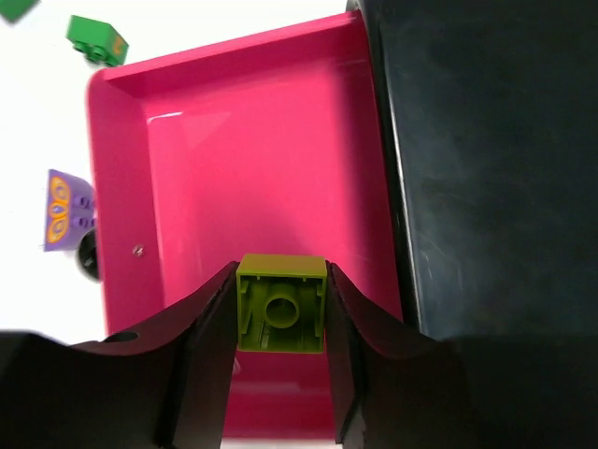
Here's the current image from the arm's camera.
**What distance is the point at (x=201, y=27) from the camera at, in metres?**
0.312 m from the camera.

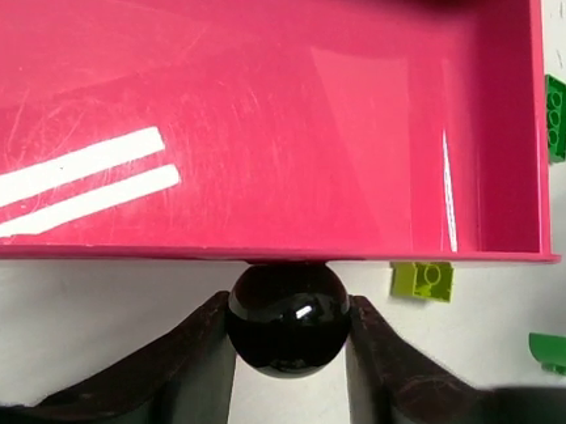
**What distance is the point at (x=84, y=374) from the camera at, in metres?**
0.244 m from the camera.

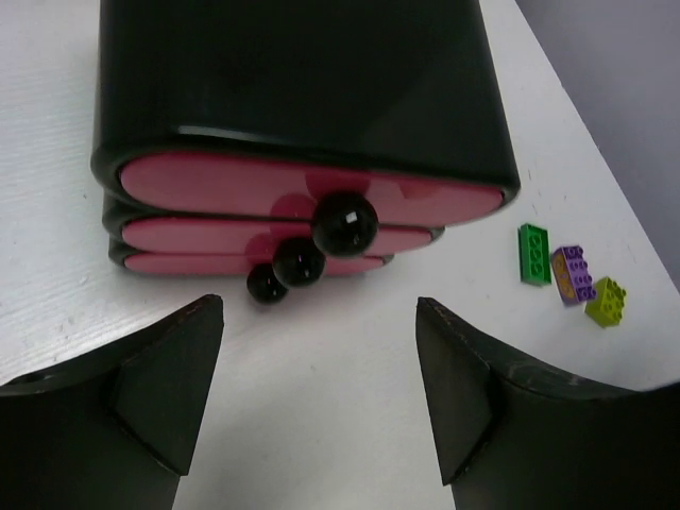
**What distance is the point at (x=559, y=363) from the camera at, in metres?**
0.430 m from the camera.

